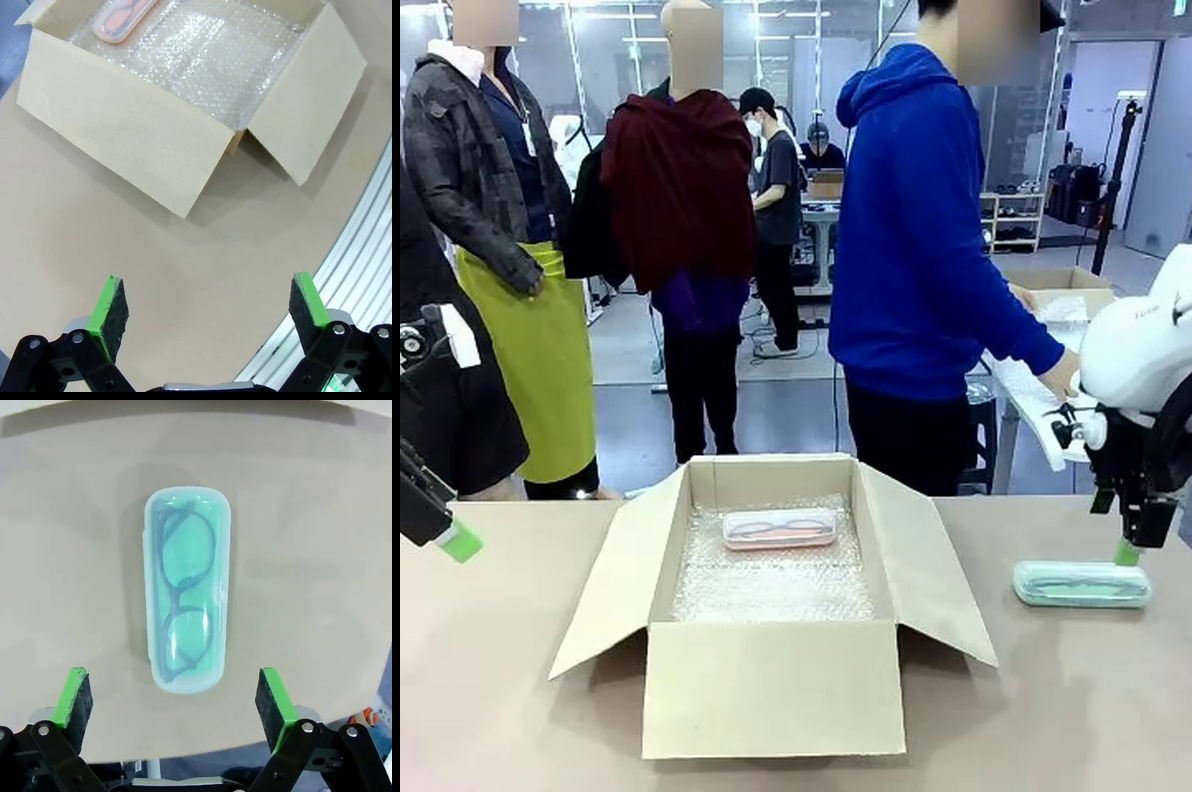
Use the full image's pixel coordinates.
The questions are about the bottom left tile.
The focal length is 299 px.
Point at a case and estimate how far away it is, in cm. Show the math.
Pixel: (185, 610)
Edges: (144, 590), (228, 590)
Span in pixels = 228 - 144 = 84 px
True span: about 6.6 cm
Distance from the camera = focal length * true span / span in pixels = 299 * 6.6 / 84 = 23.5 cm
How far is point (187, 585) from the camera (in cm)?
22.0
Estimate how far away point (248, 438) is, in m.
0.21
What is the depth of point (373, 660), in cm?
31.0
